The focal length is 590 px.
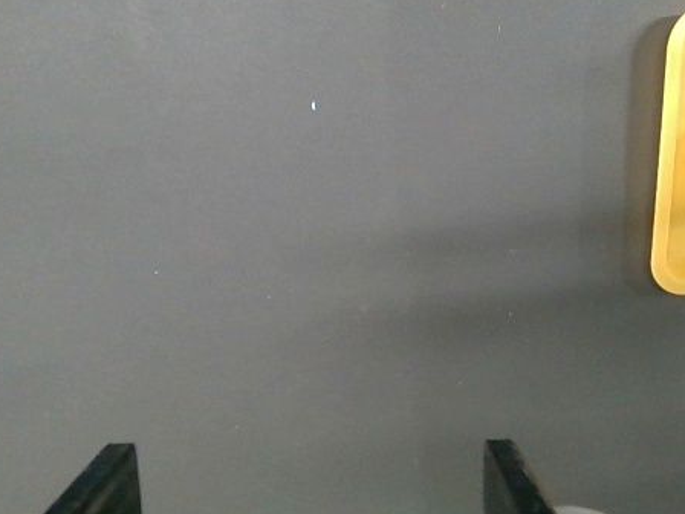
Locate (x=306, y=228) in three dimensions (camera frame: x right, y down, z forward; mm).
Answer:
(-34, -27, 566)

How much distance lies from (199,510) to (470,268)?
0.393m

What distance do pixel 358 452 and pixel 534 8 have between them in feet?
1.534

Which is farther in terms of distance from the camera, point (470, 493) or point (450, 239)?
point (470, 493)

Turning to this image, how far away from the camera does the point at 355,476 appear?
0.640 m

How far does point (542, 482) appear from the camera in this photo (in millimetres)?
646

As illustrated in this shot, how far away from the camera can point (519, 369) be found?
1.999 feet

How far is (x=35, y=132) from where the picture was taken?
538 mm

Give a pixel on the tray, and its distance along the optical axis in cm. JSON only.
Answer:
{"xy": [675, 188], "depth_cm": 55.8}

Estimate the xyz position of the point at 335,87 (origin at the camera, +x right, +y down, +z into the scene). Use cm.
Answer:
(-0.6, -15.2, 53.2)

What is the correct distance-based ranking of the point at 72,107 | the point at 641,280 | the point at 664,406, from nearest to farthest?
the point at 72,107 → the point at 641,280 → the point at 664,406

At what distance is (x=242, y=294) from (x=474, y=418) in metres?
0.276

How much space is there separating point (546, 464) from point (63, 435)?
1.692ft

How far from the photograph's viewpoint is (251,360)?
60.1 cm

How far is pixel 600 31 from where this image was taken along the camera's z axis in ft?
1.715

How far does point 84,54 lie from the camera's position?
0.521 m

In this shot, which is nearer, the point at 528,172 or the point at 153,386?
the point at 528,172

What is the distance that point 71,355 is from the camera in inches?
23.47
